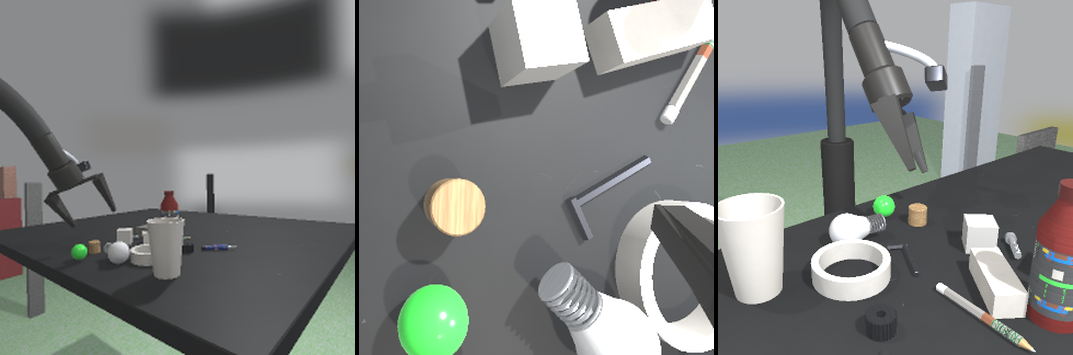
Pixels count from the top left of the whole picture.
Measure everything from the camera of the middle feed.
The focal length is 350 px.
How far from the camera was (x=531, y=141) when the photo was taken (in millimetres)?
224

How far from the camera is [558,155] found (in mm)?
232

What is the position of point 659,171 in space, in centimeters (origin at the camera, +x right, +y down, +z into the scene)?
(9.0, -0.5, 26.8)

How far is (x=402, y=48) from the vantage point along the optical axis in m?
0.189

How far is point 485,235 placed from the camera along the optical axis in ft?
0.693

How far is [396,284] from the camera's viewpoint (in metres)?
0.190

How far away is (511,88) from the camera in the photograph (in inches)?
8.59

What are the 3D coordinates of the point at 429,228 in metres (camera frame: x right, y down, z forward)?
(-0.061, 0.029, 0.197)

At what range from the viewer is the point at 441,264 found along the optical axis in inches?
7.88

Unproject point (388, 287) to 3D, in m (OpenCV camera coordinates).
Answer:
(-0.080, 0.059, 0.188)

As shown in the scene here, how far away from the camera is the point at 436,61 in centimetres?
19.8

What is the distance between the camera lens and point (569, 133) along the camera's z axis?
236 mm
